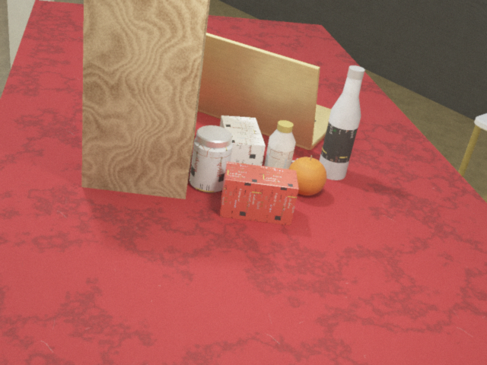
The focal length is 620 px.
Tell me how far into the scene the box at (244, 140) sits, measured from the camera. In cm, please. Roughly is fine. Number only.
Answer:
122
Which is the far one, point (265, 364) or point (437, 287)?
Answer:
point (437, 287)
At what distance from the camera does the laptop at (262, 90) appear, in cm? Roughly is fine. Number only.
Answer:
132
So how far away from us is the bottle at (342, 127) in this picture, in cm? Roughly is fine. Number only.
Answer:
121
